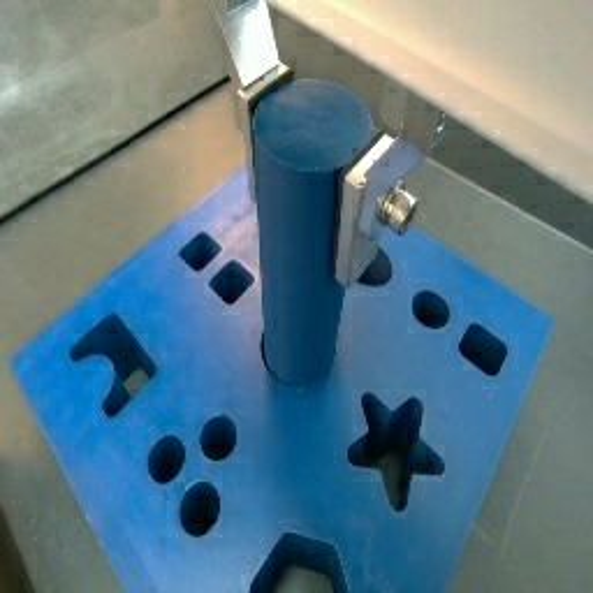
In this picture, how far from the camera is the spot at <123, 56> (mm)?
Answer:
415
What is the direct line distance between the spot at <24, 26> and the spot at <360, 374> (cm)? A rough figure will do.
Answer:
43
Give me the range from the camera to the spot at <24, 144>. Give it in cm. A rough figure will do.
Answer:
36
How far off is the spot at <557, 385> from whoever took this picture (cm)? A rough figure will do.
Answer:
25
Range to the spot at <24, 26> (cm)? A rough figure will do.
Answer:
37
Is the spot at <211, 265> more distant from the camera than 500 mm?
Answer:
no
